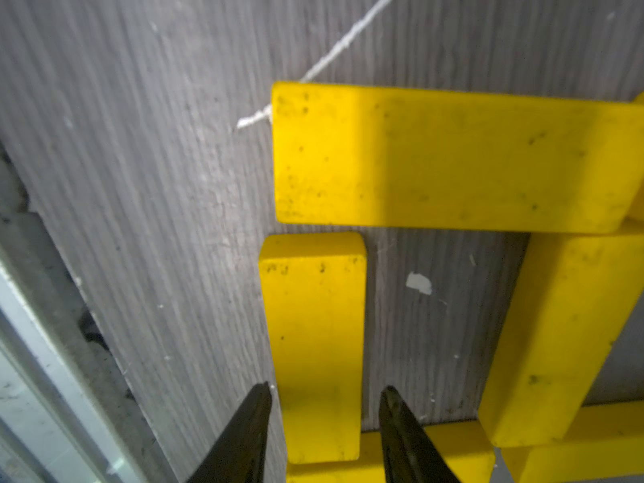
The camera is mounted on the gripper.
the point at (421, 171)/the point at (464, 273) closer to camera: the point at (421, 171)
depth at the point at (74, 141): 7.4 cm
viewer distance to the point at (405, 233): 8.3 cm
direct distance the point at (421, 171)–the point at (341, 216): 2.1 cm
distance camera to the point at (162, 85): 6.8 cm
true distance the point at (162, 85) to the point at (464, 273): 9.9 cm
